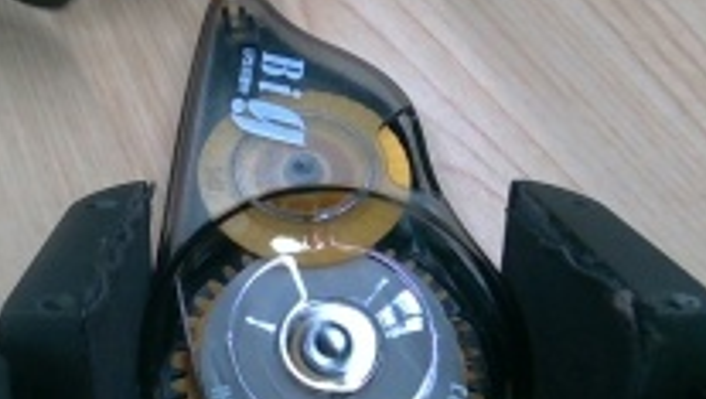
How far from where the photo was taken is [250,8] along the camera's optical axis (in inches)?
4.43

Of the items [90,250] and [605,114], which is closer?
[90,250]

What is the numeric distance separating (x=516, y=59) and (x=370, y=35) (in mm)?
27

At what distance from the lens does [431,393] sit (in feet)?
0.262

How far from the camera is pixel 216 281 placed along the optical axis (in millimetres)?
85

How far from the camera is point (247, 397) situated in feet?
0.258

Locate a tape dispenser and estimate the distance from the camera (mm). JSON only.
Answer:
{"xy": [315, 349], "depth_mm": 81}

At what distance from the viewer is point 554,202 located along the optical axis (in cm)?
8.6

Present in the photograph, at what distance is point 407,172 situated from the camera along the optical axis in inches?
3.81

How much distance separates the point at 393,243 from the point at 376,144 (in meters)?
0.015

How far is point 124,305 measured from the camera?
0.243 feet

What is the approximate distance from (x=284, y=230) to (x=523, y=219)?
2.7 centimetres

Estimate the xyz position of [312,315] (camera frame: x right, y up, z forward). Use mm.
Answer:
(-5, -13, 83)

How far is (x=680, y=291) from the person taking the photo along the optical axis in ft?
0.229

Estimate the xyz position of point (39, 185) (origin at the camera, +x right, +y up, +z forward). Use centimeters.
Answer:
(-5.3, 0.2, 12.0)

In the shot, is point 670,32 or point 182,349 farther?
point 670,32
